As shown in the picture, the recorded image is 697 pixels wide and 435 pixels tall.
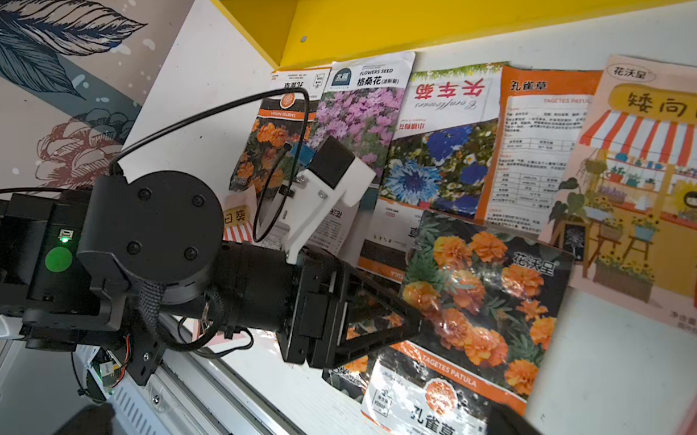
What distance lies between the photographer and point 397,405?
1.107 feet

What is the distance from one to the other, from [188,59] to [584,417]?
27.84 inches

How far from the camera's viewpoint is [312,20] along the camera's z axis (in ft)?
1.697

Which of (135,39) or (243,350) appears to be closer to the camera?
(243,350)

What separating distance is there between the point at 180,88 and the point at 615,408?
2.234ft

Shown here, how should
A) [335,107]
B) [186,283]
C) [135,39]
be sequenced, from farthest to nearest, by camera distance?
[135,39]
[335,107]
[186,283]

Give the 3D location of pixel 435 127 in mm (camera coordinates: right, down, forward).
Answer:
(83, -84, 396)

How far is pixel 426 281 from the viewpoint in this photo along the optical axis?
1.145 ft

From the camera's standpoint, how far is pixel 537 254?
31.5 centimetres

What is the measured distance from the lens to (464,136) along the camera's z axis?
384 mm

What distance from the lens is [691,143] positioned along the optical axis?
0.995ft

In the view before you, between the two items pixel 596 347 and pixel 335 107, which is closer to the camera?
pixel 596 347

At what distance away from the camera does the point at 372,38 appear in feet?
1.518

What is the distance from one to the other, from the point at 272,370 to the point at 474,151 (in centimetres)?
28.5

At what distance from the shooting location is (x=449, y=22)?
421 mm

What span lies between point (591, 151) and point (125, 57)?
77.5cm

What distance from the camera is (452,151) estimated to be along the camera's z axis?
1.257ft

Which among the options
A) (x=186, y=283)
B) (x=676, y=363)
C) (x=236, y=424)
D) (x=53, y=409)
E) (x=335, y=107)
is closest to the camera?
(x=186, y=283)

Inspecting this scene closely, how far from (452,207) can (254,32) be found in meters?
0.322

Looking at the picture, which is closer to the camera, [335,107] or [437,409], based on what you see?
[437,409]

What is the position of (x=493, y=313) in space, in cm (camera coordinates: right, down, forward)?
(10.9, 6.9, 32.0)

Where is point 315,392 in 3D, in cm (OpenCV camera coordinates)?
(-3.4, 15.6, 37.1)

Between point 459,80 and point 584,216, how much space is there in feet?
0.548
